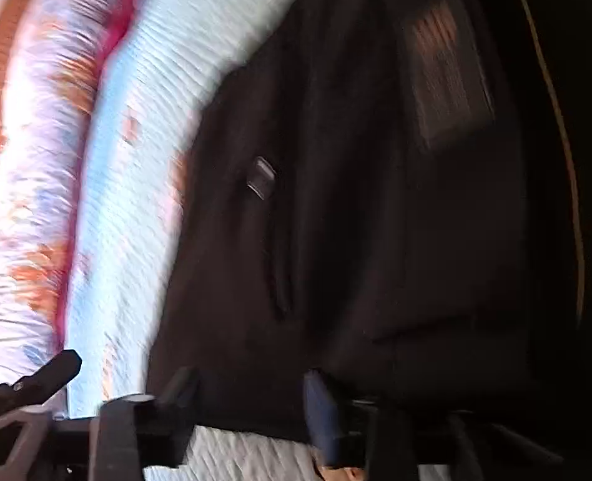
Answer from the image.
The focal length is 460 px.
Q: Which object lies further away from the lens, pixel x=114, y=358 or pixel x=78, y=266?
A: pixel x=78, y=266
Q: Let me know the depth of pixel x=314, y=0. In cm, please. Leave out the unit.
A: 18.3
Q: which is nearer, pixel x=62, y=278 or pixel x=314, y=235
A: pixel x=314, y=235
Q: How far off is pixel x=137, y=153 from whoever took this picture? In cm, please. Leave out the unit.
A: 70.2
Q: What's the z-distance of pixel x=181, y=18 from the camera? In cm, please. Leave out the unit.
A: 64.8
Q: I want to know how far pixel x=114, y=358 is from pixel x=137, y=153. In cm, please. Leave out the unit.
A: 32.1
